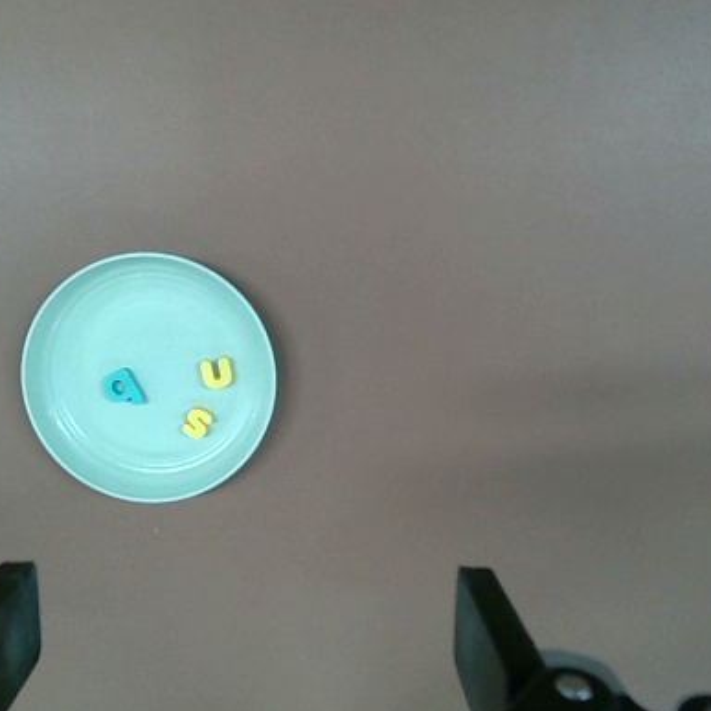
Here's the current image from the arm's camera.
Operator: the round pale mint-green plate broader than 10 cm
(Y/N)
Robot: Y.
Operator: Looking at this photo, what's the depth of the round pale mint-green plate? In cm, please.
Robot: 56.4 cm.
